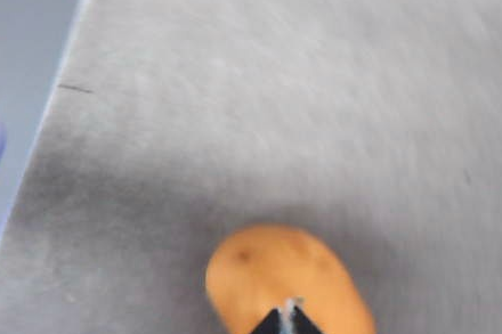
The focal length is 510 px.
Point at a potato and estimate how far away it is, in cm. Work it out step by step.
Location: (270, 274)
Endpoints: (206, 273), (368, 310)
Size in the image = sqrt((368 - 206)**2 + (310 - 273)**2) = 166 px
Physical size ~ 7.5 cm
Distance = focal length * physical size / size in the image = 510 * 7.5 / 166 = 23.0 cm
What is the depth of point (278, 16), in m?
0.331
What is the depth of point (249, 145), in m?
0.296
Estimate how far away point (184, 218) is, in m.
0.275
